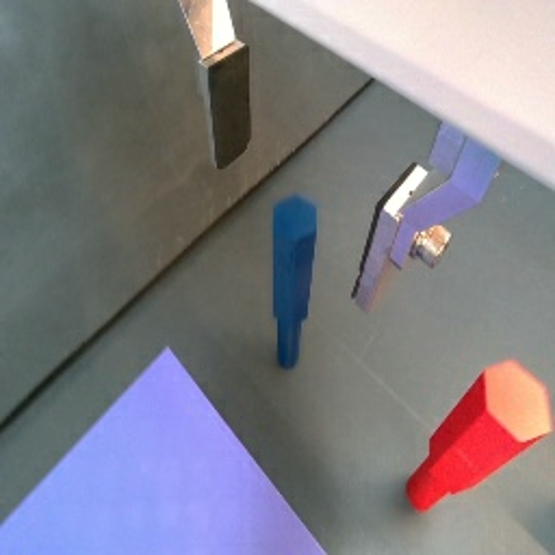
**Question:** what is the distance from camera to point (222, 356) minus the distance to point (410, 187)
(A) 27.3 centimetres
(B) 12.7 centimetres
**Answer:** B

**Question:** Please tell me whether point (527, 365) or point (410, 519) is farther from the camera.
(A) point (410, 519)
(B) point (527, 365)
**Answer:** B

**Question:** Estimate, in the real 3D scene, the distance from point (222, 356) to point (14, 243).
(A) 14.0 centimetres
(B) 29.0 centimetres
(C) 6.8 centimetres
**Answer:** A

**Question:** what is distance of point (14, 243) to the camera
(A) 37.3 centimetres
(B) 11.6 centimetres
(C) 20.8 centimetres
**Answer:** C

